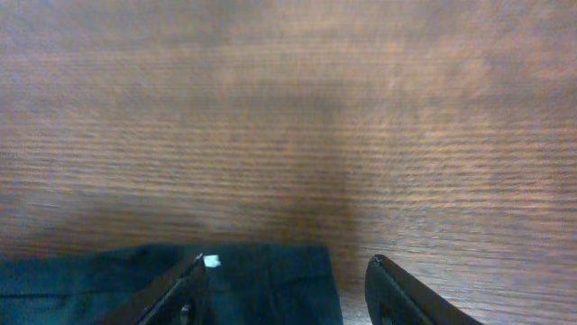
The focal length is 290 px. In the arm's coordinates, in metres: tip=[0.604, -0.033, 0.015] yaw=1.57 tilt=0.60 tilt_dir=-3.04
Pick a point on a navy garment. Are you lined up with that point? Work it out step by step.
Navy garment: pixel (271, 283)
Where the gripper would land if lowered vertically: (289, 258)
Offset right in the picture ~ -0.007 m
Offset up in the picture ~ -0.010 m
Picture right, in the arm's axes = (cos(yaw), sin(yaw)) = (cos(1.57), sin(1.57)) = (0.001, 1.000)
Picture up, in the arm's axes = (-sin(yaw), cos(yaw)) = (-1.000, 0.001)
Move = offset right * picture right + offset up * picture up = -0.007 * (0.001, 1.000) + (-0.010) * (-1.000, 0.001) = (0.010, -0.007) m
New position = tip + move = (0.604, -0.033) + (0.010, -0.007) = (0.614, -0.040) m
Distance to move = sqrt(0.010**2 + (-0.007)**2) = 0.012 m
Lined up (within 0.02 m)? 0.012 < 0.02, so yes
